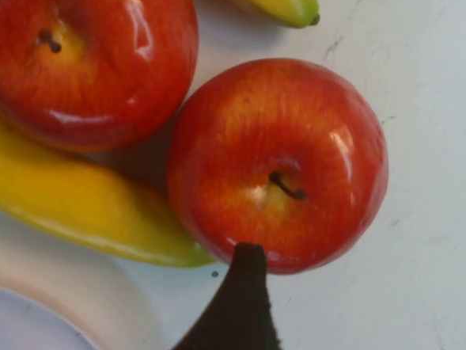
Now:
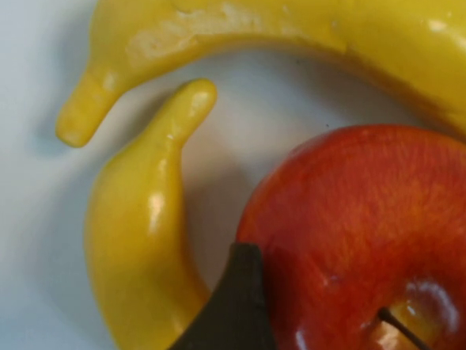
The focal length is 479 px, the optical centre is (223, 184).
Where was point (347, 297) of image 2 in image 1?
[2, 13]
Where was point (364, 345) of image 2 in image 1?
[23, 55]
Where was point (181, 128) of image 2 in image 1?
out of view
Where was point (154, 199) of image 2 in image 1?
out of view
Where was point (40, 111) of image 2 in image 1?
out of view
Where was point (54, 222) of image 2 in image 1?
out of view
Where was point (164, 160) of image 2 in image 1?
out of view
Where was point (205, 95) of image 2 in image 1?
out of view
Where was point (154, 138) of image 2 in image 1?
out of view
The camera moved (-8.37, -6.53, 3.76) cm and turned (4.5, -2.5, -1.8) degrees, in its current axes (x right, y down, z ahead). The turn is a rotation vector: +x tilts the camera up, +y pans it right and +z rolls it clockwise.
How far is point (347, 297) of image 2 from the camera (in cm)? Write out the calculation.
In image 1: (2, 13)
Lens distortion: small
With the camera's turn undone = (2, 13) rotated by (-4.5, 2.5, 1.8) degrees = (37, 51)
Disparity in x = 37 - 347 = -310 px
Pixels from centre = 37 - 223 = -186 px
Depth = (focal length × move right - pixels from centre × move ahead) / disparity = (479 × (-8.37) - (-186) × 3.76) / (-310) = (-4009.23 - (-699.36)) / (-310) = -3309.87 / (-310) = 10.7 cm
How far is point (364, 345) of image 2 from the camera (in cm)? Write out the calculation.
In image 1: (23, 55)
Lens distortion: small
With the camera's turn undone = (23, 55) rotated by (-4.5, 2.5, 1.8) degrees = (54, 91)
Disparity in x = 54 - 364 = -310 px
Pixels from centre = 54 - 223 = -169 px
Depth = (focal length × move right - pixels from centre × move ahead) / disparity = (479 × (-8.37) - (-169) × 3.76) / (-310) = (-4009.23 - (-635.44)) / (-310) = -3373.79 / (-310) = 10.9 cm
